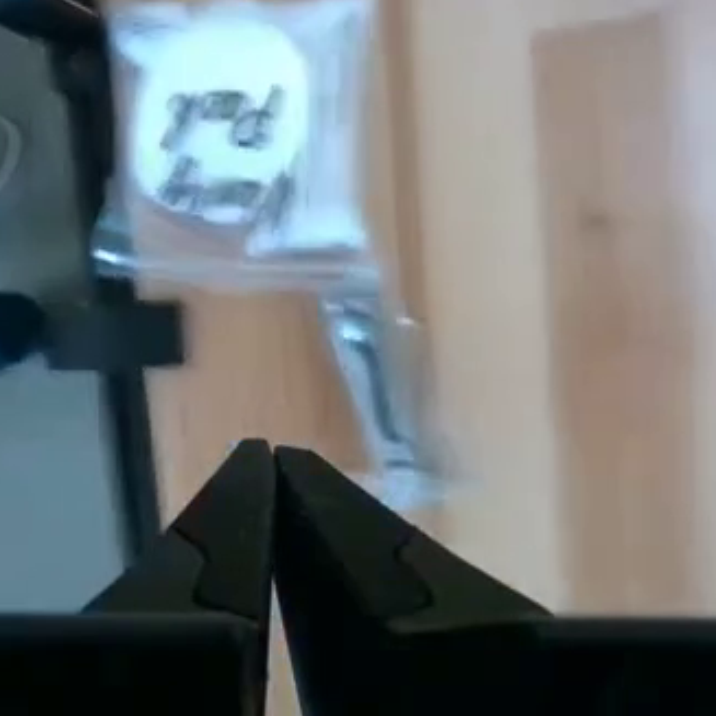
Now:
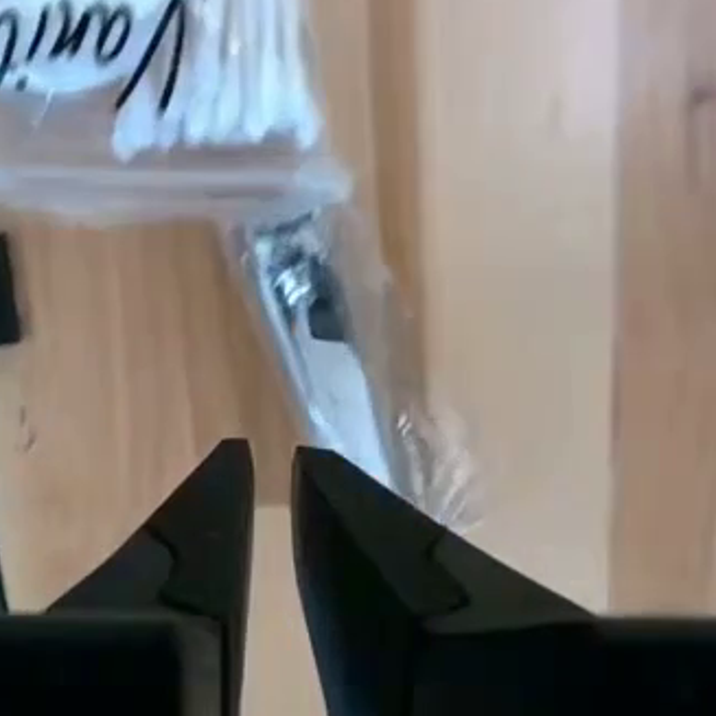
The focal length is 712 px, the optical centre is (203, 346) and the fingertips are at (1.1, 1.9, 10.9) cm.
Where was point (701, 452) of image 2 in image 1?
[614, 445]
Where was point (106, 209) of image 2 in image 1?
[240, 286]
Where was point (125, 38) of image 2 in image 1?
[255, 195]
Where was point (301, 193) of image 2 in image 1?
[352, 276]
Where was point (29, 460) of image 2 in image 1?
[184, 440]
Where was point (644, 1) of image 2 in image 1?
[549, 162]
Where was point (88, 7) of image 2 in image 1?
[237, 180]
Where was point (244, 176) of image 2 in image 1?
[319, 267]
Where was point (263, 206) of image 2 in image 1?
[331, 284]
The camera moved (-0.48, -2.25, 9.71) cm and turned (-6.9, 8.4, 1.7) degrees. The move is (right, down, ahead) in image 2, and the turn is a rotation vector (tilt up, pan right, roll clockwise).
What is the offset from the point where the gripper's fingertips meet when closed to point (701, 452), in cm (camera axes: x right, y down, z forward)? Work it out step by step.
In image 1: (614, 445)
Lens distortion: small
Corrected for the turn = (614, 445) rotated by (6.9, -8.4, -1.7) degrees = (483, 345)
Parallax in x = 483 - 701 = -218 px
Pixels from centre = 483 - 203 = 280 px
Depth = (focal length × move right - pixels from centre × move ahead) / parallax = (712 × (-0.48) - 280 × 9.71) / (-218) = (-341.76 - 2718.8) / (-218) = -3060.56 / (-218) = 14.0 cm
Right of the camera = (x - centre x) × depth / focal length = (701 - 203) × 14.0 / 712 = 9.8 cm
Down from the camera = (y - centre y) × depth / focal length = (452 - 346) × 14.0 / 712 = 2.1 cm
From the fingertips = (right, down, depth) - fingertips = (9.8, 2.1, 14.0) - (1.1, 1.9, 10.9) = (8.7, 0.2, 3.1) cm
Would closing now pinch that exact spot? no
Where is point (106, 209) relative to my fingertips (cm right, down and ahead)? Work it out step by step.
In image 1: (240, 286)
Lens distortion: small
Corrected for the turn = (240, 286) rotated by (6.9, -8.4, -1.7) degrees = (132, 198)
Parallax in x = 132 - 106 = 26 px
Pixels from centre = 132 - 203 = -71 px
Depth = (focal length × move right - pixels from centre × move ahead) / parallax = (712 × (-0.48) - (-71) × 9.71) / 26 = (-341.76 - (-689.41)) / 26 = 347.65 / 26 = 13.4 cm
Right of the camera = (x - centre x) × depth / focal length = (106 - 203) × 13.4 / 712 = -1.8 cm
Down from the camera = (y - centre y) × depth / focal length = (209 - 346) × 13.4 / 712 = -2.6 cm
From the fingertips = (right, down, depth) - fingertips = (-1.8, -2.6, 13.4) - (1.1, 1.9, 10.9) = (-2.9, -4.5, 2.5) cm
Would closing now pinch that exact spot? no
